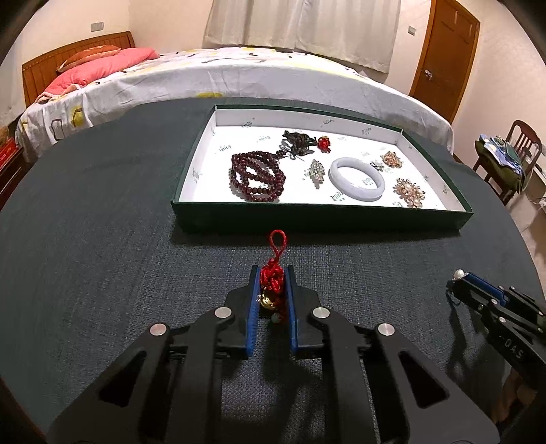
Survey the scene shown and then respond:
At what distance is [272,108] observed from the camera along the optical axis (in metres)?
0.280

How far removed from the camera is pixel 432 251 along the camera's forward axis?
0.171 metres

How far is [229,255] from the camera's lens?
0.491 ft

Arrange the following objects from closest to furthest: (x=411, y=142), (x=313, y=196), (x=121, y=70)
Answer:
(x=313, y=196) < (x=411, y=142) < (x=121, y=70)

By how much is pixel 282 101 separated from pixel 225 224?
42.9cm

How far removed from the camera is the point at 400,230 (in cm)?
17.9

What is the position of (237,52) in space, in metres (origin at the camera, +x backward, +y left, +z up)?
(-0.873, 0.197, 0.924)

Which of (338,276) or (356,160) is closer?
(338,276)

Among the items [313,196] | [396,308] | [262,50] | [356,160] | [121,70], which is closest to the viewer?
[396,308]

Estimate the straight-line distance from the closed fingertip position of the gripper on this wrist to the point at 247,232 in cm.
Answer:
4.3

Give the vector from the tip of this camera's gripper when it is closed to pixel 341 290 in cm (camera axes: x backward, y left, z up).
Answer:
(-0.9, -4.9, -1.5)

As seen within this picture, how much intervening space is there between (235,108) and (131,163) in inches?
6.46

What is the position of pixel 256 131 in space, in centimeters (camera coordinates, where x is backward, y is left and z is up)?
(-28.2, 2.3, 12.8)

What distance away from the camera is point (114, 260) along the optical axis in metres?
0.130

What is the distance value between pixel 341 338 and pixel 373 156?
0.934ft

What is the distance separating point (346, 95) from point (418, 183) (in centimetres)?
36.8

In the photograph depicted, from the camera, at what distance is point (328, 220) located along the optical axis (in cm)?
15.4

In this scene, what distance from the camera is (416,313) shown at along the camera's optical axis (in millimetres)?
127

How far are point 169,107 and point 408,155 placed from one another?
0.509 meters

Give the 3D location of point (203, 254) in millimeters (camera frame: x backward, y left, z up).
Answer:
(-147, 51, -25)

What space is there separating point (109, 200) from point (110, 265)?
0.082 m

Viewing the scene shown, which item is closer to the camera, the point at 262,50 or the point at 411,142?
the point at 411,142

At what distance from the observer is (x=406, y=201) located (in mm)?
217

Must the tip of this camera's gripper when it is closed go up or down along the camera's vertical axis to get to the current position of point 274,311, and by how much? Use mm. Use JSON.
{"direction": "down", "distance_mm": 22}

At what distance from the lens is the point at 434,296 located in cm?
13.7

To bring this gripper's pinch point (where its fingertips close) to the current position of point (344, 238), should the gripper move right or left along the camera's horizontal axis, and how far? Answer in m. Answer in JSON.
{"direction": "right", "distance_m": 0.061}

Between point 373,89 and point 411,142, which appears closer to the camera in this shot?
point 411,142
